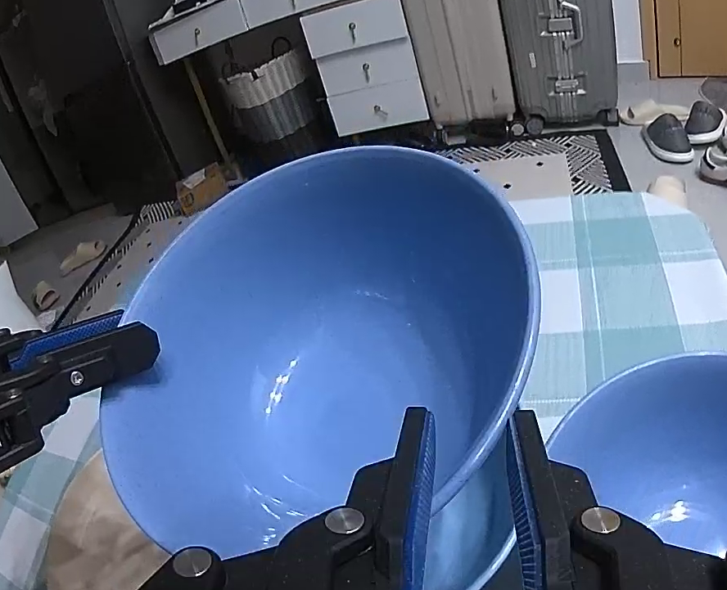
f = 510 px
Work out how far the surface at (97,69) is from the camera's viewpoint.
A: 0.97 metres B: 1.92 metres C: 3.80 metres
B
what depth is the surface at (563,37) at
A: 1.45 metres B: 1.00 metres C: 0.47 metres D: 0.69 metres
A
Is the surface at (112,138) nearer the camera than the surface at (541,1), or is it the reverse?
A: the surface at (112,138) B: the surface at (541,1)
B
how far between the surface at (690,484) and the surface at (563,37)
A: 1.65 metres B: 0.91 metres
A
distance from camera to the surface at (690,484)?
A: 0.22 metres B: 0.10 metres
A
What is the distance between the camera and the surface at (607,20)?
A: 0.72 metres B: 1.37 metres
B
